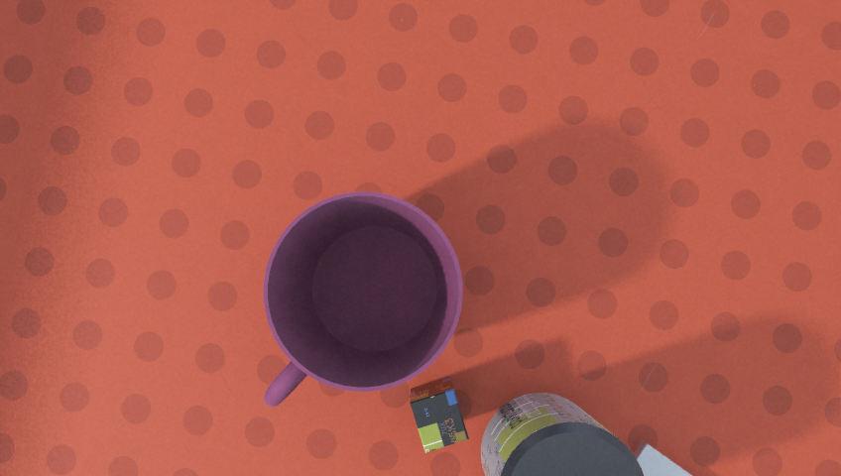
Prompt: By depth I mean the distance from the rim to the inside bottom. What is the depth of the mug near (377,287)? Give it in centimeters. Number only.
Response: 10

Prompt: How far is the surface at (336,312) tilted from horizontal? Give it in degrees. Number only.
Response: 0

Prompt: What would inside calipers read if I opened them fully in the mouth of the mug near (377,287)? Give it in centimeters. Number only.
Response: 10

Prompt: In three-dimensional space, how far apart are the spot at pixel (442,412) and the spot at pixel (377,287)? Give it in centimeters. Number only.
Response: 9

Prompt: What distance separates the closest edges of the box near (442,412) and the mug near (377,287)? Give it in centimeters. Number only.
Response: 2

